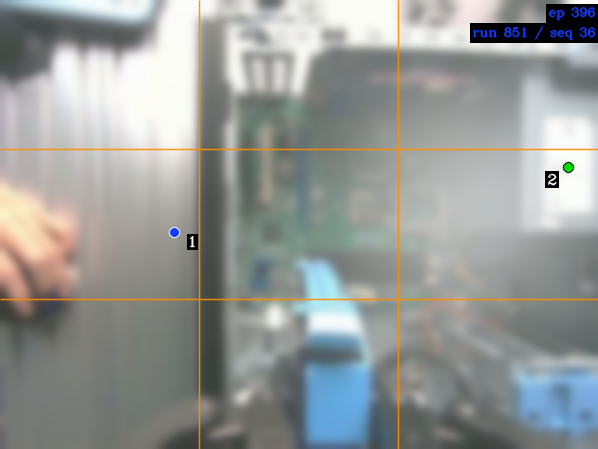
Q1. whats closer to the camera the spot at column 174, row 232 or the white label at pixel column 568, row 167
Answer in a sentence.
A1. The white label at pixel column 568, row 167 is the nearer one.

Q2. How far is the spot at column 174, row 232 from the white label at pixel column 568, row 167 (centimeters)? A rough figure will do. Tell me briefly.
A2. Straight line: 40 centimetres.

